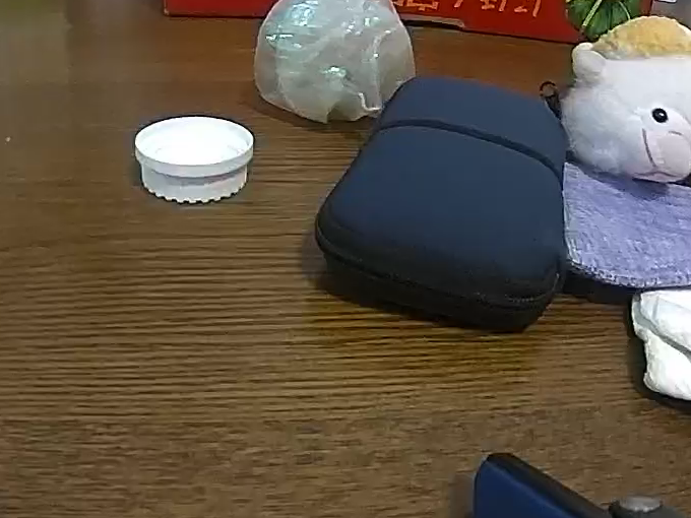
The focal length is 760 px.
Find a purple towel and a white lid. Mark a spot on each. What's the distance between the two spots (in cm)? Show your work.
Purple towel: at (634, 235), depth ≈ 23.8 cm
White lid: at (188, 156), depth ≈ 25.6 cm
Gap across the image ≈ 15.7 cm
Depth gap = 25.6 - 23.8 = 1.8 cm
Total distance = √(gap across the image² + depth gap²) = √(15.7² + 1.8²) = 15.8 cm
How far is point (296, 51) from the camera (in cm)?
28.9
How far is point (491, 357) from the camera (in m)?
0.197
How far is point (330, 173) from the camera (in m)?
0.282
